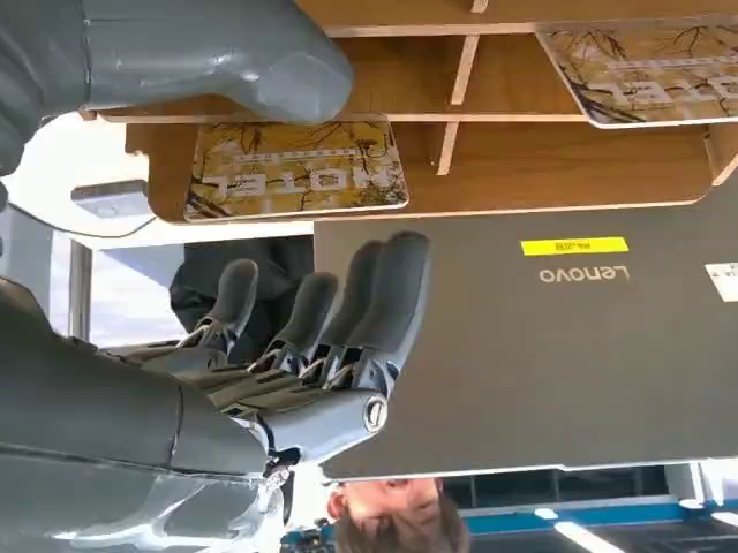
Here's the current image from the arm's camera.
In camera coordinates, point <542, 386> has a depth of 28.8 centimeters.
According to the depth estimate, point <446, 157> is 15.4 centimeters from the camera.
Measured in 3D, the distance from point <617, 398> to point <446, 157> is 20.4 centimeters.
